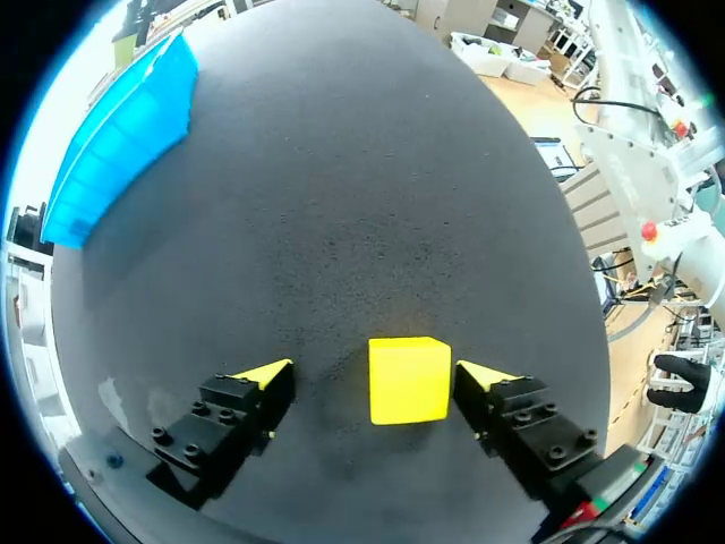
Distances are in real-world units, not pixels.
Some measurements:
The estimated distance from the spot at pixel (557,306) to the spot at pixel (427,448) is 5 inches.
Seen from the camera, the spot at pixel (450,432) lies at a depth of 4 inches.
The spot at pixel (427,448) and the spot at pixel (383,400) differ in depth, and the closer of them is the spot at pixel (383,400).
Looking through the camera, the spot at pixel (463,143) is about 5 inches away.
